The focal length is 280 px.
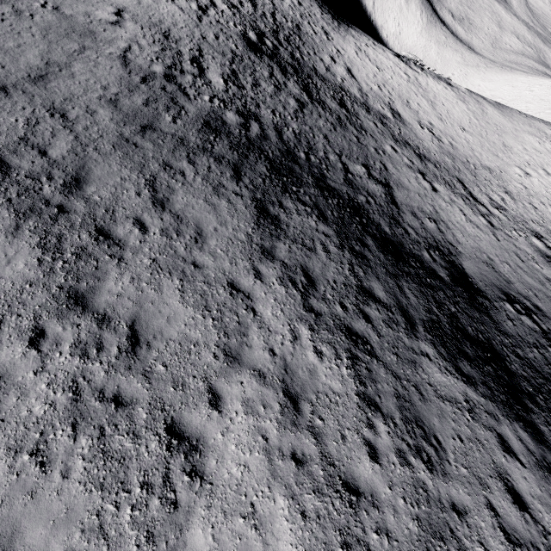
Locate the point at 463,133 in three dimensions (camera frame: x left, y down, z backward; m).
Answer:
(-19.71, -14.93, -28.86)

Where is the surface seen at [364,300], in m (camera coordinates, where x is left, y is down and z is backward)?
(-3.32, 0.91, -10.25)

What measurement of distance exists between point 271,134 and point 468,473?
53.1ft

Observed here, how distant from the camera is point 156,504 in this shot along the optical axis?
5168 mm

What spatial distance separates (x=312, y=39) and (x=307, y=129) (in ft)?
54.4

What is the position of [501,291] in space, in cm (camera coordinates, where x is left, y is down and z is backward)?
(-1168, 82, -1423)

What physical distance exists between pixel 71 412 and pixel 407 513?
7.63 metres

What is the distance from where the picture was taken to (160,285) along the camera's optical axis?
306 inches

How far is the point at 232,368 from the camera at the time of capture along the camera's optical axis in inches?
281

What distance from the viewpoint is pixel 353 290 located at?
34.0 feet

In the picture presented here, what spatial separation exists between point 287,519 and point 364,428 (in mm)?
2809

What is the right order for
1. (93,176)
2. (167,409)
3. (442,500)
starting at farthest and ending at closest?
(93,176)
(442,500)
(167,409)

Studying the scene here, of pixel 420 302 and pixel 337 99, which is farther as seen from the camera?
pixel 337 99

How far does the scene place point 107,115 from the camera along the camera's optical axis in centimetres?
1090

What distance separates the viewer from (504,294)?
14.1m

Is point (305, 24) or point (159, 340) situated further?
point (305, 24)

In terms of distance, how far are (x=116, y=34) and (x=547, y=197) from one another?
1396 inches

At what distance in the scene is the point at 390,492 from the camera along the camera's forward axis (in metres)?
6.44

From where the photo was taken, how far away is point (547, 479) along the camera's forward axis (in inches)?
306

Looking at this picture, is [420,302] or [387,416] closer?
[387,416]

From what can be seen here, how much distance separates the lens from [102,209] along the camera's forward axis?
8.51 metres

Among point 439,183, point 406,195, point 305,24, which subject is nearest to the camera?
point 406,195

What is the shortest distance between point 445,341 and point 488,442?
3.34m
